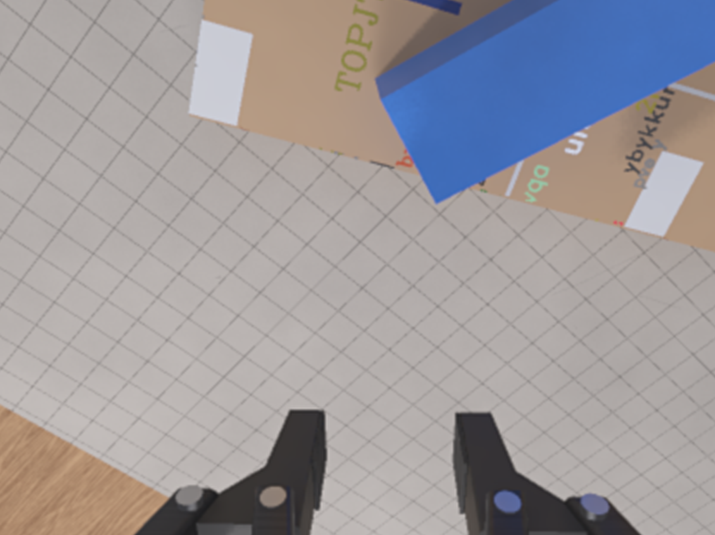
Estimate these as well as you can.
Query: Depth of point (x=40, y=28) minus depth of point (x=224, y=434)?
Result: -8.2 cm
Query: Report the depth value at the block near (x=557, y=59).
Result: 12.8 cm
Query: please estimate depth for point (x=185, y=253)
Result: 22.1 cm
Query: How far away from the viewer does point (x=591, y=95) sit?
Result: 13.2 cm
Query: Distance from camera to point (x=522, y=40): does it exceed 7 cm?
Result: yes
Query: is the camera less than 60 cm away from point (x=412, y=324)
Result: yes
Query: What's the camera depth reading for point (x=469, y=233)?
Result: 21.8 cm
